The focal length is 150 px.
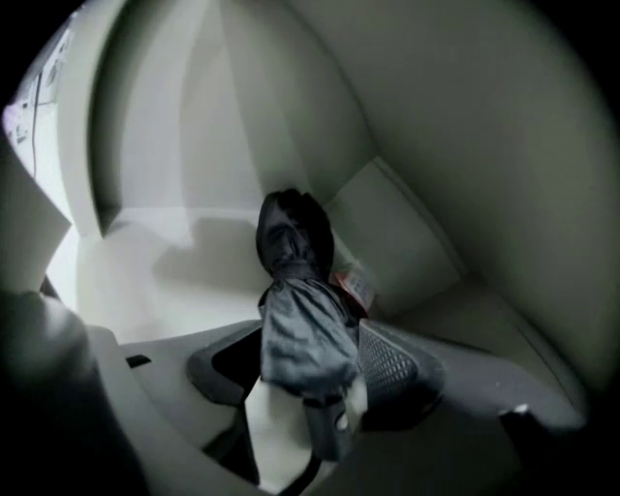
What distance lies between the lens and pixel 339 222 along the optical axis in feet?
1.020

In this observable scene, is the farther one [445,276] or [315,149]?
[445,276]

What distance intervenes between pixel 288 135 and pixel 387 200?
0.220 meters

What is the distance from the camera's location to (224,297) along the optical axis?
0.111 metres

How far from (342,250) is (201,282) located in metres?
0.255

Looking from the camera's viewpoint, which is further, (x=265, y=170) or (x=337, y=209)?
(x=337, y=209)

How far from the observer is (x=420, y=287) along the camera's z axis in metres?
0.254

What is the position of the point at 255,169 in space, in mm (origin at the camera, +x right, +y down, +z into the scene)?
(-66, -93, 157)

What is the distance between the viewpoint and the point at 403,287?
0.269m

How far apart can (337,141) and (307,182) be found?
0.080 meters

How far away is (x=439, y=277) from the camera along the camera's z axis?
23.8 centimetres

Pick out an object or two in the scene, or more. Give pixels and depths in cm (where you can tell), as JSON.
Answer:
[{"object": "pale flat box", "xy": [387, 232], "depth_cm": 27.1}, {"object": "folded dark umbrella", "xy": [296, 311]}]

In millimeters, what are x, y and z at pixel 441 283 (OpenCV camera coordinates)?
(267, 75, 237)

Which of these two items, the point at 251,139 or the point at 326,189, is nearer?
the point at 251,139

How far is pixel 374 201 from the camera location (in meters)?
0.277

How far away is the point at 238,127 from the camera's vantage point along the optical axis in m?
0.109

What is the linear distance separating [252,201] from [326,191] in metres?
0.154

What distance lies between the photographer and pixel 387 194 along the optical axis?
266mm
